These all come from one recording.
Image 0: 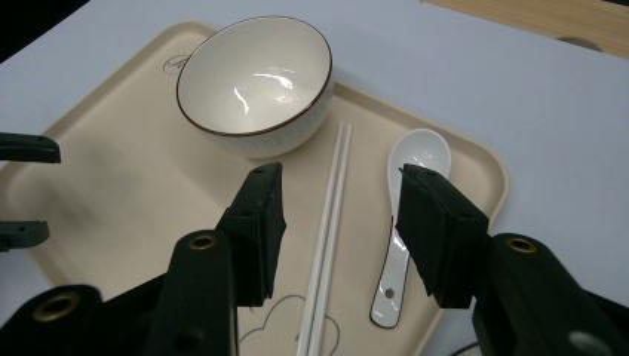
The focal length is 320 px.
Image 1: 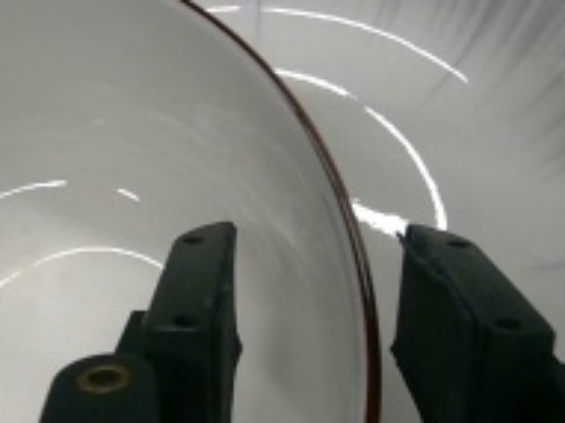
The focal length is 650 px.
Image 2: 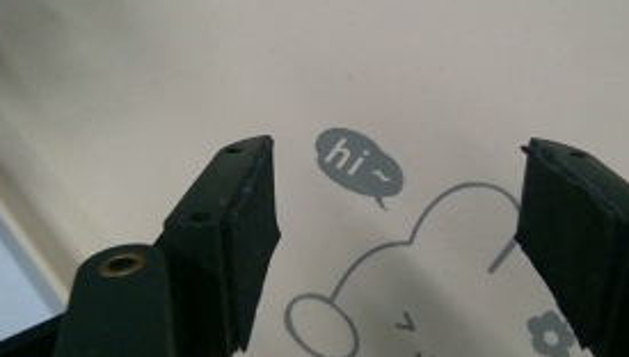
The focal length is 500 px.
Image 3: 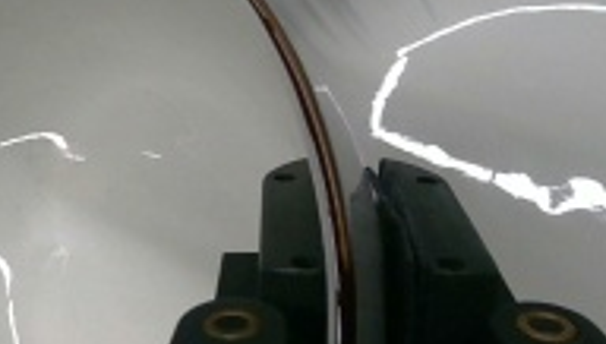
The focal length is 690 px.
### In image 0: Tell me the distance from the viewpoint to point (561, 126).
Looks like 24.2 centimeters.

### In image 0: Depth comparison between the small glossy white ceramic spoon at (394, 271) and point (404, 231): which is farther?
Probably the small glossy white ceramic spoon at (394, 271).

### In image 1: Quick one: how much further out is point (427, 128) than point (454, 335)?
The gap is 7.0 centimeters.

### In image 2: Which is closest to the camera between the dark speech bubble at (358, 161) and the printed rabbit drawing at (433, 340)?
It looks like the printed rabbit drawing is nearer.

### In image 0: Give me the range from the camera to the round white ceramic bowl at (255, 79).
28.1 centimeters, roughly.

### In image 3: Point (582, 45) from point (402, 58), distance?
I'd say 4.7 centimeters.

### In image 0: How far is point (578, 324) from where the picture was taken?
4.9 centimeters or so.

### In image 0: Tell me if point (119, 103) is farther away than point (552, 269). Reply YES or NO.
YES

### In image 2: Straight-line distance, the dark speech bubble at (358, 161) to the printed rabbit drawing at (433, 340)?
Estimated: 5.7 centimeters.

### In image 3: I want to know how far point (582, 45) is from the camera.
Roughly 18.2 centimeters from the viewpoint.

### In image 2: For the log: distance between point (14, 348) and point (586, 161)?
Around 9.2 centimeters.

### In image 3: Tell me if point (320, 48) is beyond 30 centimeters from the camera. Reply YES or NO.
NO

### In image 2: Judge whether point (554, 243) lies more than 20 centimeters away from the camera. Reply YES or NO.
NO

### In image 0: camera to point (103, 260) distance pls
Roughly 25.3 centimeters.

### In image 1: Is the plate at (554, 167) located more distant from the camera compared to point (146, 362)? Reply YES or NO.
YES

